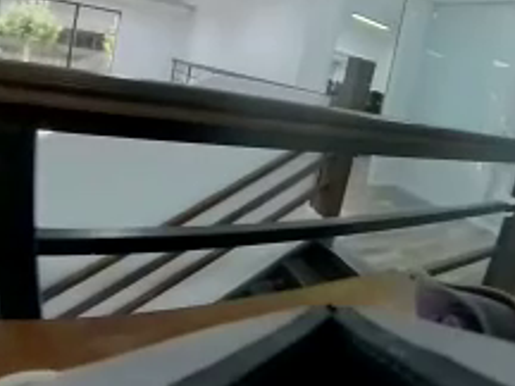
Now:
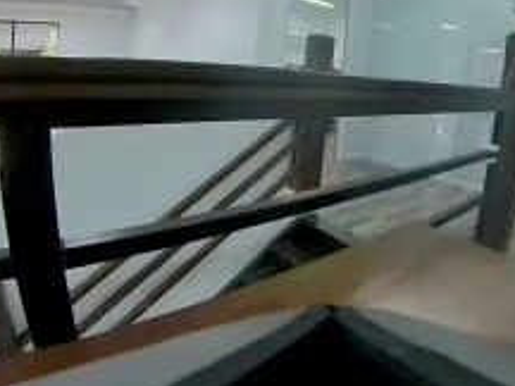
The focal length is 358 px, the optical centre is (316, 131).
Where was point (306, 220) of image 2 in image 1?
[319, 243]
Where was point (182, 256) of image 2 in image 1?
[185, 260]
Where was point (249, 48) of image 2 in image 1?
[293, 64]
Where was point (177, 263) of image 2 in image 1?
[180, 265]
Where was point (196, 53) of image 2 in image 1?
[244, 59]
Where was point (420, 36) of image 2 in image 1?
[468, 71]
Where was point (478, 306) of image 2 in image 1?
hidden
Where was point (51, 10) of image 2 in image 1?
out of view
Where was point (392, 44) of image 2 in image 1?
[438, 75]
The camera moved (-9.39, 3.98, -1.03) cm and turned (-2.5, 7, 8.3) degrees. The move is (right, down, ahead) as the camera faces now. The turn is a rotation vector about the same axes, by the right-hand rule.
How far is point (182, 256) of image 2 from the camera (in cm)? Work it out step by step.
In image 1: (185, 260)
Lens distortion: too large to triangulate
Estimated depth ≈ 200.3 cm
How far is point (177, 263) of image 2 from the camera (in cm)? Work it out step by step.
In image 1: (180, 265)
Lens distortion: too large to triangulate
Estimated depth ≈ 198.7 cm
